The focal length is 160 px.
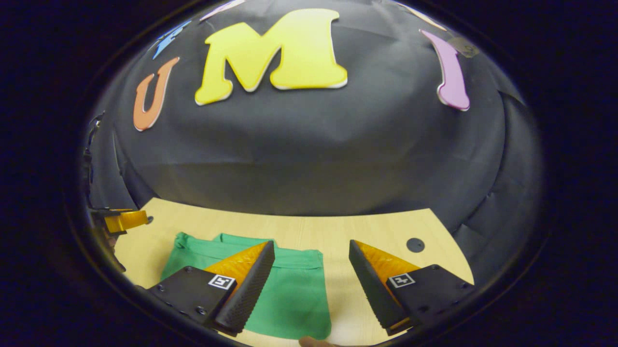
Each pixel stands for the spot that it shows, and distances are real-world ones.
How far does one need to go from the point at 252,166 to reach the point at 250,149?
0.144 ft

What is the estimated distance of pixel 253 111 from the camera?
0.903ft

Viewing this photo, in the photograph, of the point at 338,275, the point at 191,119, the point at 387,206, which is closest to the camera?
the point at 338,275

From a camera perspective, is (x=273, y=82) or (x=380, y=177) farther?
(x=380, y=177)

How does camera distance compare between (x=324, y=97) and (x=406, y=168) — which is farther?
(x=406, y=168)

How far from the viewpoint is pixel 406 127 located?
10.90 inches

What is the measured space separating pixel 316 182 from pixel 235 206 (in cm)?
25.2

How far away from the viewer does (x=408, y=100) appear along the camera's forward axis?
9.58 inches

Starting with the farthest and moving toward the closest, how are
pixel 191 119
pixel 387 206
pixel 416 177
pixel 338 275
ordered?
1. pixel 387 206
2. pixel 416 177
3. pixel 191 119
4. pixel 338 275

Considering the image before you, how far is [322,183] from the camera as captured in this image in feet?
1.175

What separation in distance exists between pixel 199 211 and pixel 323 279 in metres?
0.436

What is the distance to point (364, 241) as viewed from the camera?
0.325 meters

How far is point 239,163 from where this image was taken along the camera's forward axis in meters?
0.330

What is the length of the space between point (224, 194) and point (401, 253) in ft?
1.598

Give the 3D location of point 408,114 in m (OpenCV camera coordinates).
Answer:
(0.215, -0.156, 0.260)

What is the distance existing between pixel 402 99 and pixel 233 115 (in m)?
0.362

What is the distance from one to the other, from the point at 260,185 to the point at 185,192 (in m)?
0.292

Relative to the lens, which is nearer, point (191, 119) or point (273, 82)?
point (273, 82)

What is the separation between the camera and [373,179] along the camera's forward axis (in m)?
0.352

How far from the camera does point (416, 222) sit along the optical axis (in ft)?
1.171

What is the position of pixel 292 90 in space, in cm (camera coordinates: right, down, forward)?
(-3.4, -19.2, 25.6)

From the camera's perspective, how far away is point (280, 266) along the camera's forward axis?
26.1cm

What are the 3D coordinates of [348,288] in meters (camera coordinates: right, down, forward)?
(0.072, 0.232, 0.207)
